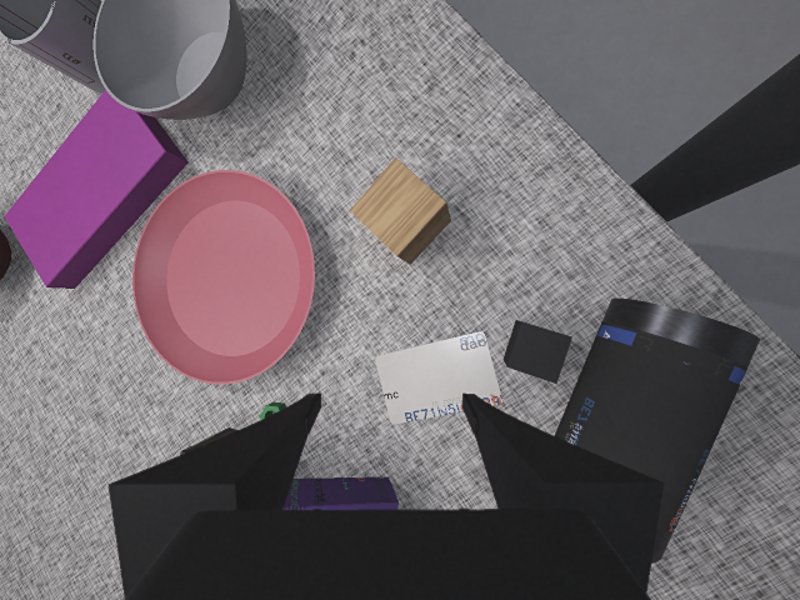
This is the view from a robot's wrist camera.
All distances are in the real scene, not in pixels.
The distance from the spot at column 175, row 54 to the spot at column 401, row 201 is 27.8 centimeters.
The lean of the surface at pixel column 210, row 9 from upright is 36 degrees.
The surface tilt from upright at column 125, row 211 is 0 degrees.
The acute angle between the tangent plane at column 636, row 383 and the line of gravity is 56 degrees.
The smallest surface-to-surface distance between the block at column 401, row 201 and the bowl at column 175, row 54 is 14.8 centimeters.
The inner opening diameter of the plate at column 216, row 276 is 17.3 centimeters.
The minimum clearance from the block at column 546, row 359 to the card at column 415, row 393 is 0.8 centimeters.
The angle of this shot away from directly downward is 13 degrees.
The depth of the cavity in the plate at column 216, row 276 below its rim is 1.4 centimeters.
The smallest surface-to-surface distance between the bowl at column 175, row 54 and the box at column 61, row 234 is 1.3 centimeters.
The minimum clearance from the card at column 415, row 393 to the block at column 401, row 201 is 6.2 centimeters.
